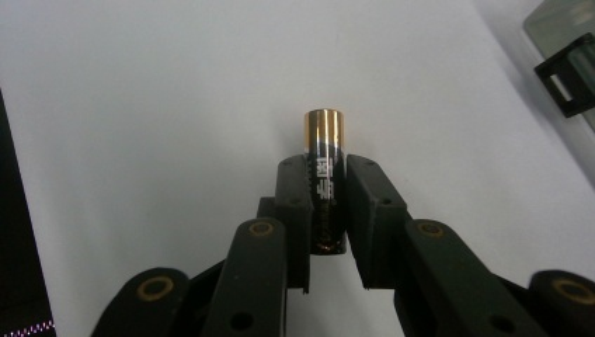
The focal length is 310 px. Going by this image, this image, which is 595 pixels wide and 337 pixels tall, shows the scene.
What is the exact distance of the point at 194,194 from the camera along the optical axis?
0.433 feet

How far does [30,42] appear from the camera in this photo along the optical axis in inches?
5.81

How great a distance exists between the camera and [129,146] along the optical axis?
13.7cm

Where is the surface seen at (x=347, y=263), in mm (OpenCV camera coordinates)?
(21, 39, 125)

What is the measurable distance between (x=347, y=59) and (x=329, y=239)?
9.1cm

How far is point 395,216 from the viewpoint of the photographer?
0.239 ft

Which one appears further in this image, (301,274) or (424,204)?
(424,204)

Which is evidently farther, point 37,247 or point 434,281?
point 37,247

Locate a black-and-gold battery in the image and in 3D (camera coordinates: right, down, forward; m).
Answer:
(323, 184), at (0.008, 0.005, 0.094)

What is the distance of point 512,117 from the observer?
0.455 ft

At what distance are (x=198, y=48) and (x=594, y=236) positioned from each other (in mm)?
193

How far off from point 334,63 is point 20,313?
170 mm

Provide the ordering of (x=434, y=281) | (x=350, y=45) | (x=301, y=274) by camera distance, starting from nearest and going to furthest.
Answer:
(x=434, y=281), (x=301, y=274), (x=350, y=45)

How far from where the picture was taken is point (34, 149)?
0.447 feet

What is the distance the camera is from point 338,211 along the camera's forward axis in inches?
3.70

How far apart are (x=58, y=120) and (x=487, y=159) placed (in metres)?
0.195

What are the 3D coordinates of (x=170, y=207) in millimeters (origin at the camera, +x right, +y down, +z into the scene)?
(-54, 17, 131)

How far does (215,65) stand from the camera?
0.145 metres
